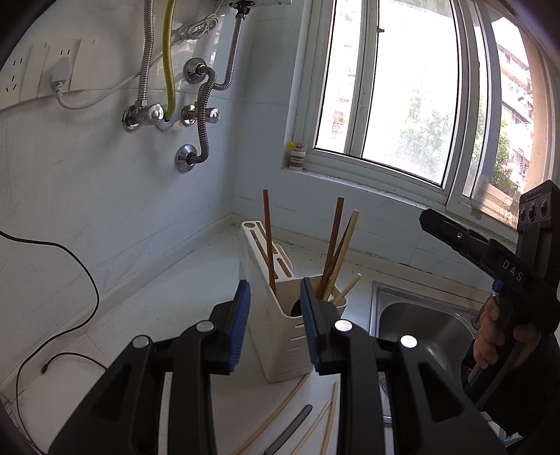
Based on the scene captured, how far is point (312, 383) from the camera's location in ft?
0.908

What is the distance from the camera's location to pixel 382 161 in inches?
23.07

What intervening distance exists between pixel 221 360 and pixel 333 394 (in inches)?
11.87

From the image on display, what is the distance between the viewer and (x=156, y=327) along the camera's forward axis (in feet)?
1.058

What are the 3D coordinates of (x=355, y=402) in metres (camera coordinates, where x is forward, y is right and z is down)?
(0.043, 0.022, 0.046)

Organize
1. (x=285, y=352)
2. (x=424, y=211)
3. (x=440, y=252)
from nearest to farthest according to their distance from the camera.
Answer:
(x=424, y=211) < (x=285, y=352) < (x=440, y=252)

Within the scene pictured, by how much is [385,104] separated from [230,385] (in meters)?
0.781

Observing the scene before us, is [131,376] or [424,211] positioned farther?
[424,211]

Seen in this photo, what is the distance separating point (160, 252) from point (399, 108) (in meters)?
0.770

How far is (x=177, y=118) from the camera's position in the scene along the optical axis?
1.195ft

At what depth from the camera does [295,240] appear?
65.2cm

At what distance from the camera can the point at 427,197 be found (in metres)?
0.514

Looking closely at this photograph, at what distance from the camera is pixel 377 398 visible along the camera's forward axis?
0.043 meters

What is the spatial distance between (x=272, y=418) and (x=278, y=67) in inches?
29.99

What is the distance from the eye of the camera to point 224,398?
237 mm

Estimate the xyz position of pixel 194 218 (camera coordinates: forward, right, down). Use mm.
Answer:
(538, -217, -45)

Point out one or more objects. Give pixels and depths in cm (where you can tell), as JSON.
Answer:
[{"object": "window", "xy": [402, 87]}, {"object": "white slotted utensil holder", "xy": [280, 333], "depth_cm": 20.8}, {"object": "grey handle", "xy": [297, 419], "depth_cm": 21.8}, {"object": "white counter", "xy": [167, 314], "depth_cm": 35.4}, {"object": "steel sink", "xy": [419, 321], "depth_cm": 47.7}, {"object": "small jar", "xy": [297, 155], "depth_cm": 58.1}]

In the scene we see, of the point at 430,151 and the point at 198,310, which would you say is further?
the point at 430,151
